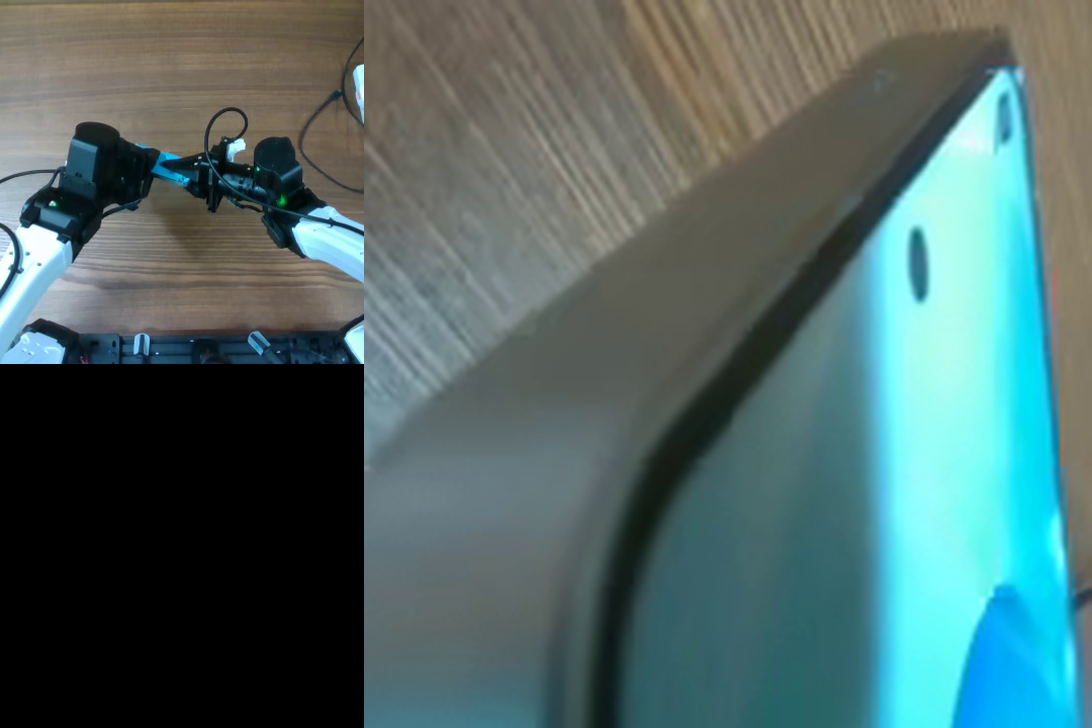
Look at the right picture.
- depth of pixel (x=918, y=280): 73 mm
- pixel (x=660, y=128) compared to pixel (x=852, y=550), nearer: Pixel (x=852, y=550)
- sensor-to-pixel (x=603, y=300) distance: 59 mm
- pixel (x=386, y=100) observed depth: 212 mm
